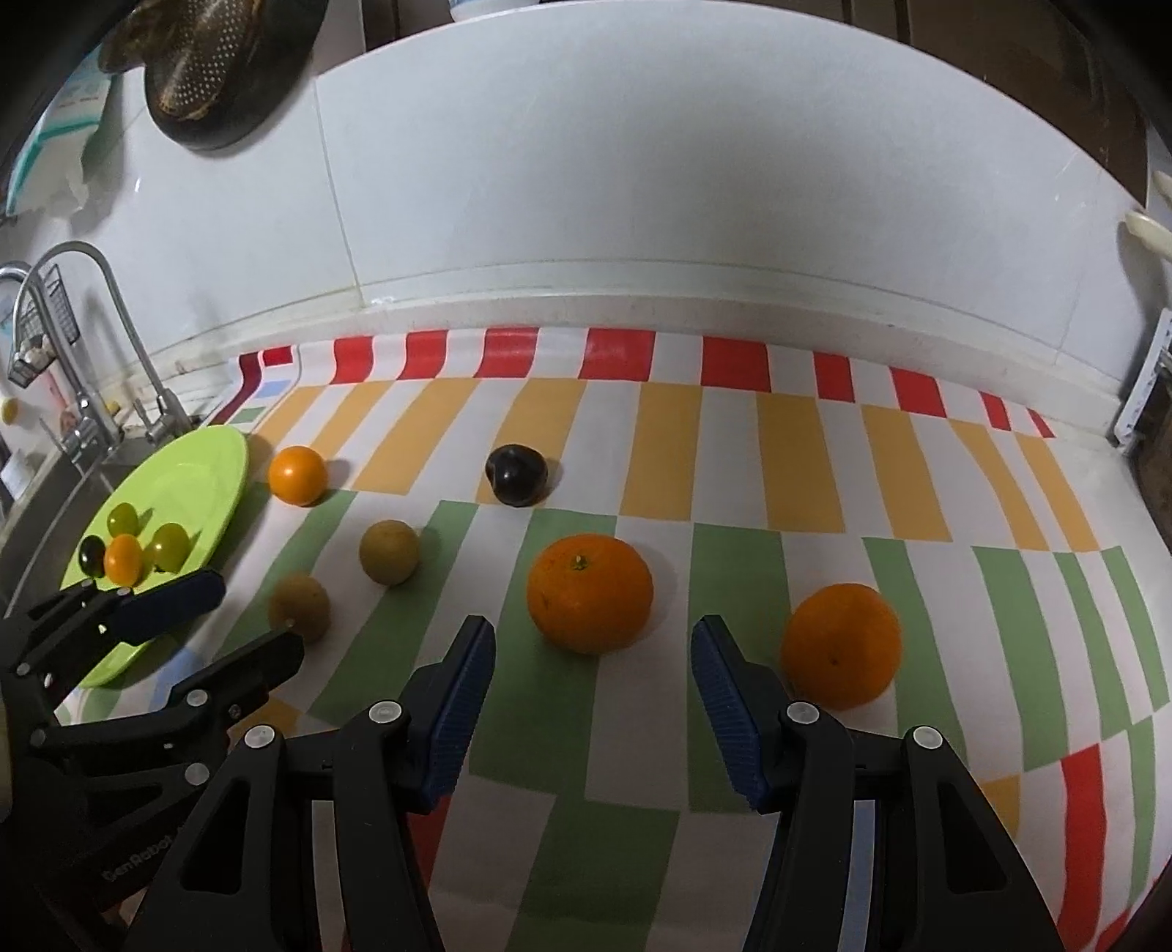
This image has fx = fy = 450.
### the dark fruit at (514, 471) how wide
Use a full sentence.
In reality, the dark fruit at (514, 471) is 27mm wide.

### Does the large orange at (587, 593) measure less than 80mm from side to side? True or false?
true

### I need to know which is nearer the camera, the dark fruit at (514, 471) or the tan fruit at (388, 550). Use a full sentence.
Of the two, the dark fruit at (514, 471) and the tan fruit at (388, 550), the one nearest the camera is the tan fruit.

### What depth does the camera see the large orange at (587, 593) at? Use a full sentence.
The range from the camera to the large orange at (587, 593) is 135mm.

